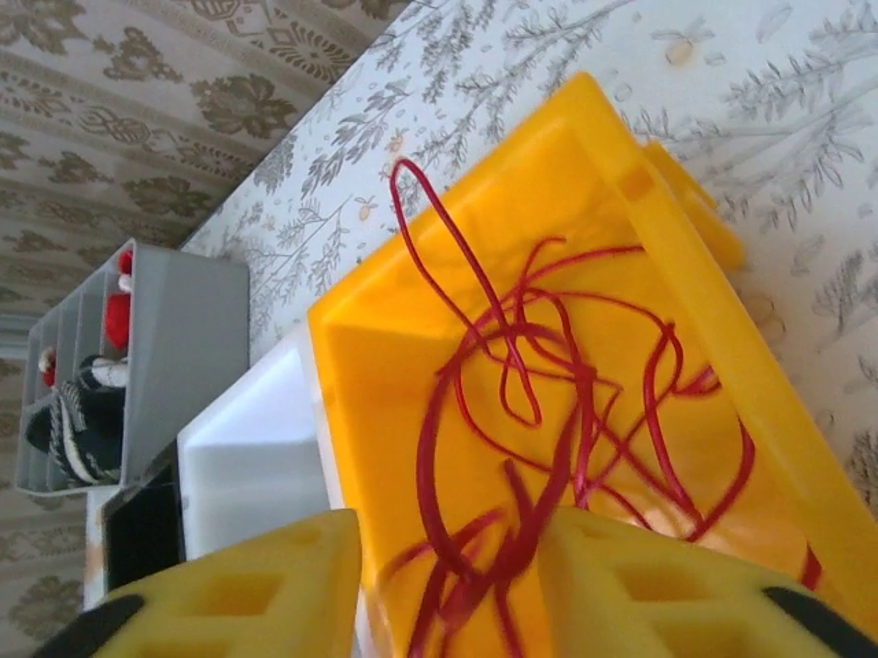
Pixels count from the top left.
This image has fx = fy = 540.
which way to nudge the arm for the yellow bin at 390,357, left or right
left
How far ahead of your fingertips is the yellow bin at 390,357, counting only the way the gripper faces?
10.6 centimeters
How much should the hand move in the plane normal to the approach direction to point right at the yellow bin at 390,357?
2.0 centimeters left and 2.1 centimeters down
